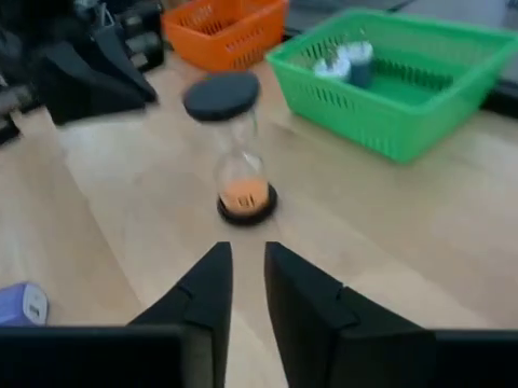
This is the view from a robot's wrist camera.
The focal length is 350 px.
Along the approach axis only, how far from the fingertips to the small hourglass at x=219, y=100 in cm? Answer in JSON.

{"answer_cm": 10.8}

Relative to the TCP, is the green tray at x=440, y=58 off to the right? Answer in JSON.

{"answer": true}

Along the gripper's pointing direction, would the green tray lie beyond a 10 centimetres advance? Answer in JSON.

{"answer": true}

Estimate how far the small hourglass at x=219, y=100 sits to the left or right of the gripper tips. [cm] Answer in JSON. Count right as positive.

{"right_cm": -0.7}

